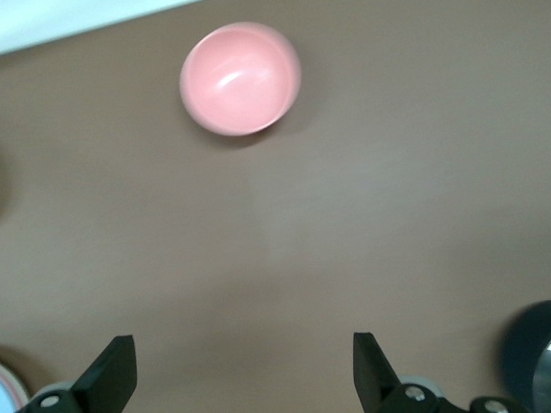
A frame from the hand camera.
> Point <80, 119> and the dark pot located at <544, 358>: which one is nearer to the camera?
The dark pot located at <544, 358>.
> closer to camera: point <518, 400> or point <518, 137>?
Point <518, 400>.
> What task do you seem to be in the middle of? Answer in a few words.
Possibly reaching for a pink bowl
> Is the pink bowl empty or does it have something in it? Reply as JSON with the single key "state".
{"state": "empty"}
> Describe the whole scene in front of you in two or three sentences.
A shiny pink bowl sits on a plain greyish-brown surface, with a pale blue-white area in the upper left corner. Two black gripper fingers with metal screws reach in from the bottom edge. Parts of a round, light-rimmed object and a dark, rounded object show at the lower left and lower right.
